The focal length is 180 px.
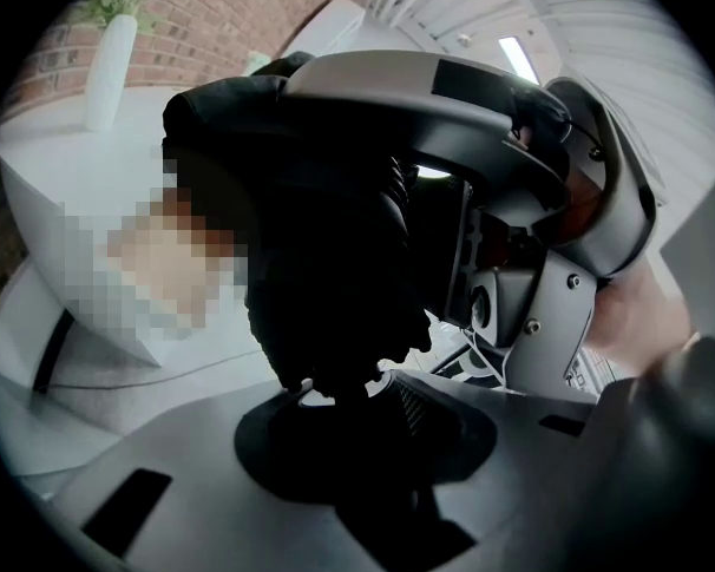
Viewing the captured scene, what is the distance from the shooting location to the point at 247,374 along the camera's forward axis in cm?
68.3

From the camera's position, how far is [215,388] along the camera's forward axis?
22.08 inches

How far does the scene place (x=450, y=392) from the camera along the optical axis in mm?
70

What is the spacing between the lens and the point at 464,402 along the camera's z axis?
2.37 inches

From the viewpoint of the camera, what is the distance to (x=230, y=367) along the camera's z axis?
654 mm

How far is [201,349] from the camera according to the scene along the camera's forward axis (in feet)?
1.992

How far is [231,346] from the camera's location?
2.333 ft

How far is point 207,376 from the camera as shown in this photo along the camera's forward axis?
1.854ft

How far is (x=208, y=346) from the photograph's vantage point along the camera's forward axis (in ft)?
2.082
